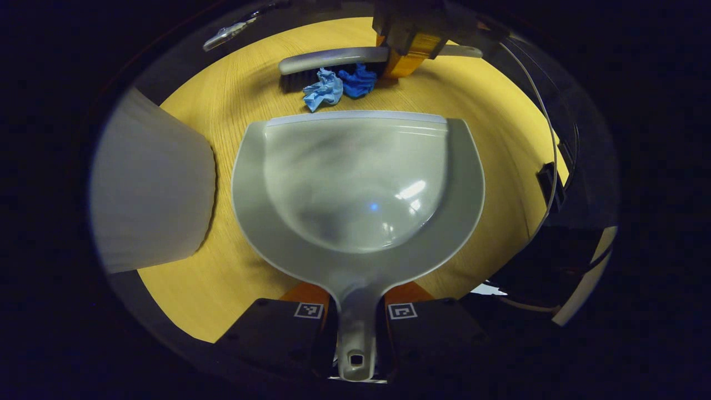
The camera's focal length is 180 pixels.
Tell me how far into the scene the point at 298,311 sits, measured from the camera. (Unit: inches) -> The camera is 2.7 in from the point at 298,311.
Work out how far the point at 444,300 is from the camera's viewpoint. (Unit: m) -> Its depth is about 0.071 m.
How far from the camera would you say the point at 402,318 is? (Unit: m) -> Depth: 0.063 m.
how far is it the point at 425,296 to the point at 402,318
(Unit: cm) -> Roughly 3.1 cm.
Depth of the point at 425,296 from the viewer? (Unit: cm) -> About 8.6 cm.
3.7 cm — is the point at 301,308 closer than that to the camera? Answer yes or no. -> No.
